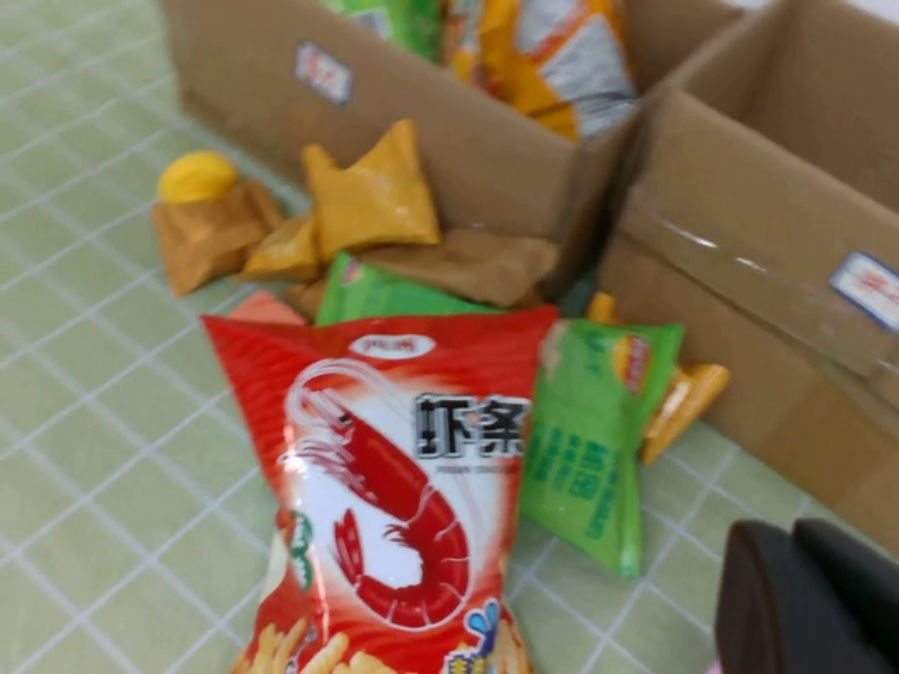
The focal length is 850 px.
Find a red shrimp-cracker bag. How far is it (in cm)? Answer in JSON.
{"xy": [388, 421], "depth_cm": 36.2}
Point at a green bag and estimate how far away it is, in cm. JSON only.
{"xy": [604, 378], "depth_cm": 44.1}
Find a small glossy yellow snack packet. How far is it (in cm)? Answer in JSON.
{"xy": [372, 202], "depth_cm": 48.2}
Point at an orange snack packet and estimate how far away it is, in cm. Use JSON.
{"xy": [697, 385], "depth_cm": 48.7}
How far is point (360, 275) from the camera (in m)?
0.471
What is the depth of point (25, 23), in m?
0.636
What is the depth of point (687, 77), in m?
0.420
